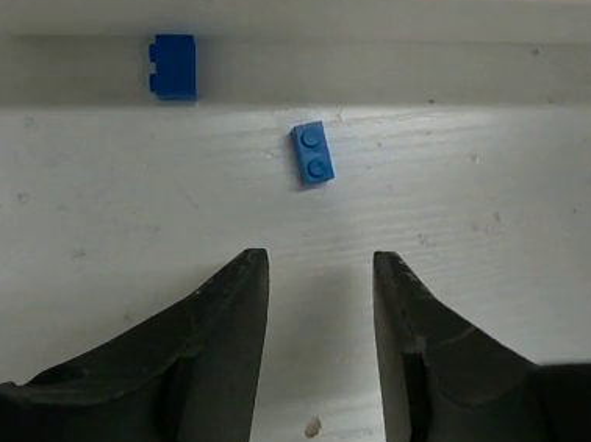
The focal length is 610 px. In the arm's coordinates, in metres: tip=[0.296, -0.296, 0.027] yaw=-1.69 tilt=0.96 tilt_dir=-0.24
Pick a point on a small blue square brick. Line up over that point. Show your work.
Small blue square brick: at (311, 153)
Where the gripper would land: (320, 261)
Gap right in the picture: about -0.002 m
Gap up in the picture: about 0.028 m
Picture right, in the arm's axes = (cos(yaw), sin(yaw)) = (cos(-1.69), sin(-1.69)) = (-0.119, -0.993)
Picture up, in the arm's axes = (-sin(yaw), cos(yaw)) = (0.993, -0.119)
Move = gap right * picture right + gap up * picture up = -0.002 * (-0.119, -0.993) + 0.028 * (0.993, -0.119) = (0.028, -0.001) m
New position = tip + move = (0.296, -0.296) + (0.028, -0.001) = (0.324, -0.297) m
Distance to move = sqrt(0.028^2 + (-0.001)^2) = 0.028 m
Lined up before moving (within 0.02 m)? 0.028 >= 0.02, so no
